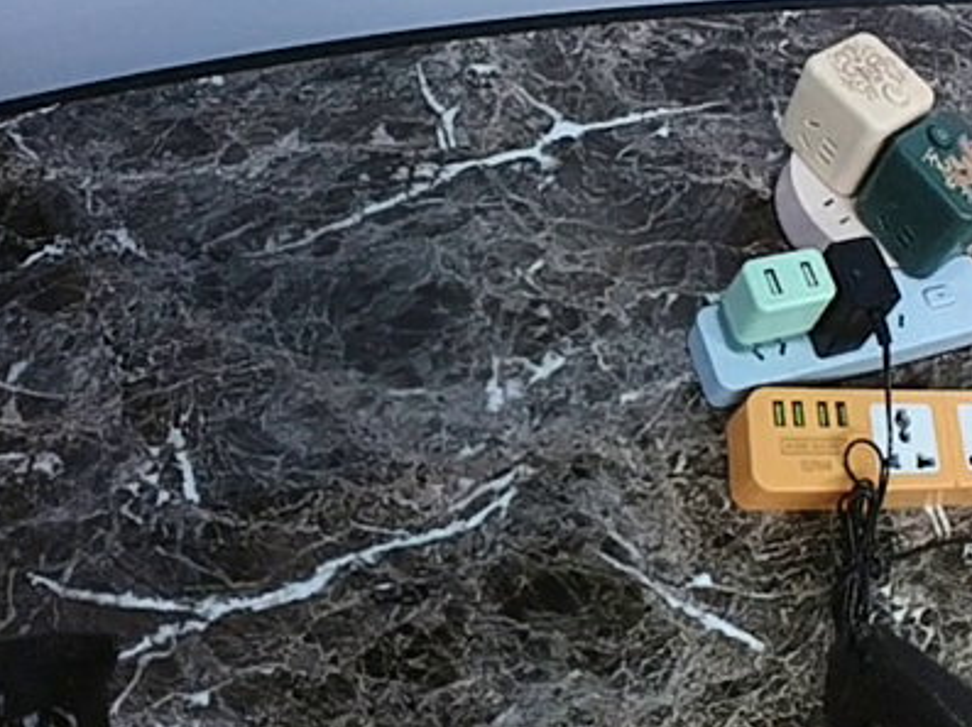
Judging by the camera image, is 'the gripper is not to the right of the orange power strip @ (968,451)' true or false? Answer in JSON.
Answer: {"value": "true"}
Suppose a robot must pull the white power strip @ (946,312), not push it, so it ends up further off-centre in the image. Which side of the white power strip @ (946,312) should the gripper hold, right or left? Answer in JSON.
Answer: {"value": "right"}
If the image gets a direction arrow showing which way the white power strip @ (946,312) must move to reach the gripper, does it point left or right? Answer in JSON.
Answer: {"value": "left"}
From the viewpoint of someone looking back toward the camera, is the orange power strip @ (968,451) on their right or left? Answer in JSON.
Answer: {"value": "left"}
